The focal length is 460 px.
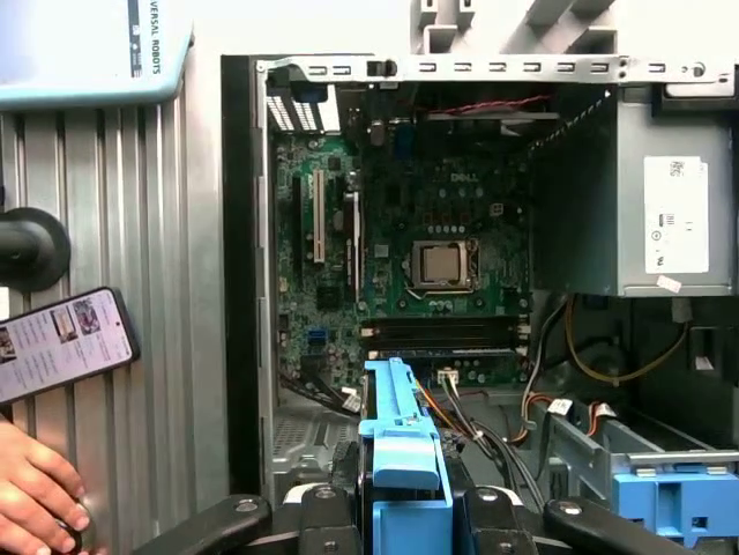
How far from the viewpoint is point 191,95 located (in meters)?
0.45

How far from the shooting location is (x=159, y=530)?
1.513ft

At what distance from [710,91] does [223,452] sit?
499 mm

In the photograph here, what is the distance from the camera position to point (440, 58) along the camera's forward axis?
0.28 meters

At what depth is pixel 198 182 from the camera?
0.45 m

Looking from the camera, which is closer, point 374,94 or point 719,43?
point 374,94

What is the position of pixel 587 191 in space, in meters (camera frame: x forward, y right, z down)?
(0.345, 0.165, -0.069)

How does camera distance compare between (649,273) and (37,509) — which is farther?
(37,509)

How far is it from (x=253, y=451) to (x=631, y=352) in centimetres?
37.5

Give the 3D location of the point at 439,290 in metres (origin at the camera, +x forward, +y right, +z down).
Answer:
(0.440, 0.067, 0.008)

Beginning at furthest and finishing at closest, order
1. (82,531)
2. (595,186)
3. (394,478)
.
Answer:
(82,531) → (595,186) → (394,478)

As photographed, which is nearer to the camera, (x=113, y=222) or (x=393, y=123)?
(x=393, y=123)

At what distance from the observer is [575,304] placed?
45.7cm

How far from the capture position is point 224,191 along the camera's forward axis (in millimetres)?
280

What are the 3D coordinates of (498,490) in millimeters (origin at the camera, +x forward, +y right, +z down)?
(109, 31, 50)

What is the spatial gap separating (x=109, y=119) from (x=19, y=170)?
0.10m

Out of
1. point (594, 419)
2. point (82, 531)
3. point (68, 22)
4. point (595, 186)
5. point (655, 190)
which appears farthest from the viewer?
point (82, 531)

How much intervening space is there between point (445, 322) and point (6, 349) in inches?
16.85

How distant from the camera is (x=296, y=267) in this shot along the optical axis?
43.7cm

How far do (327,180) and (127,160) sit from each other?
20.1cm

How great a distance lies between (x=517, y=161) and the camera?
1.446 feet

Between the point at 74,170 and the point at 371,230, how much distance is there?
301 millimetres

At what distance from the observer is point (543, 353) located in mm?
445
